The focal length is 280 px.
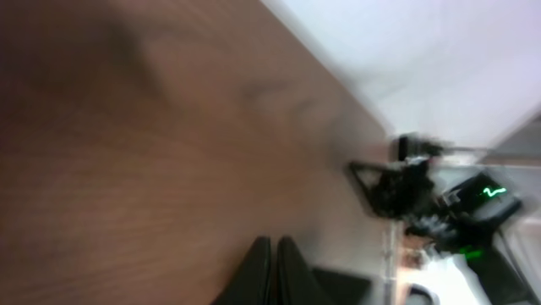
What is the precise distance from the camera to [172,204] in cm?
17.2

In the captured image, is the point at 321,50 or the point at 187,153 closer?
the point at 187,153

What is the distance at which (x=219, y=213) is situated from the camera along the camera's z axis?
0.209 m

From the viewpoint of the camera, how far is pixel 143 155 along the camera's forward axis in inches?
6.07

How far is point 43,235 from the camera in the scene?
116 millimetres

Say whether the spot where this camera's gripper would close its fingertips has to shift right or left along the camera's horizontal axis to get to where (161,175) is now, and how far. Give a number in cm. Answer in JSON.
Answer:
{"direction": "left", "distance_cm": 6.6}

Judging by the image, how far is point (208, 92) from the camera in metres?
0.196

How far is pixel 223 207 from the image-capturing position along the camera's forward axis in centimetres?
21.3

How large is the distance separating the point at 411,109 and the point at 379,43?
30.3 cm

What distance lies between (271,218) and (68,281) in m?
0.177

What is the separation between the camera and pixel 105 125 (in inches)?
5.35

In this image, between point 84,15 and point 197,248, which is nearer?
point 84,15

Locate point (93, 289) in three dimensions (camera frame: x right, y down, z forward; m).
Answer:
(-0.088, 0.067, 0.133)

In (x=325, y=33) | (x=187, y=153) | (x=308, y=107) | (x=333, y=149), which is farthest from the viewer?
(x=333, y=149)

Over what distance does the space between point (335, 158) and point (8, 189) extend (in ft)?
1.255

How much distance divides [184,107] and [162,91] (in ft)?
0.061

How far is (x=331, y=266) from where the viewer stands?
17.02 inches

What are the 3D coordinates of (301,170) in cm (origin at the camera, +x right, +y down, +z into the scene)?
(3.4, 2.1, 33.1)

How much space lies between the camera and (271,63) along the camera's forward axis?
10.52 inches

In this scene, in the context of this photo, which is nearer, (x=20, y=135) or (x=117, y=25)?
(x=20, y=135)

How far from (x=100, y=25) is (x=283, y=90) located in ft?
0.600

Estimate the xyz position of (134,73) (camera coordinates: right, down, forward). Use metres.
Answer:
(-0.075, -0.043, 0.148)

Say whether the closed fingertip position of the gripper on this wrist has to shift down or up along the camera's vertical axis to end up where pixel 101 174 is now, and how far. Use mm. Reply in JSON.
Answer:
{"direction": "up", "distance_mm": 23}

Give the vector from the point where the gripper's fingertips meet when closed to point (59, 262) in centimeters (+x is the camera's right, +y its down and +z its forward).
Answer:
(-9.4, 1.5, 2.6)

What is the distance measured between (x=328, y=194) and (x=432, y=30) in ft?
0.879

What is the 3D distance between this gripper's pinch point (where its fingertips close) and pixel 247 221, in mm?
149

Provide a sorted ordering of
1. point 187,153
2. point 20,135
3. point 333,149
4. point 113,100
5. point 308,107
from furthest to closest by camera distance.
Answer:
point 333,149 → point 308,107 → point 187,153 → point 113,100 → point 20,135
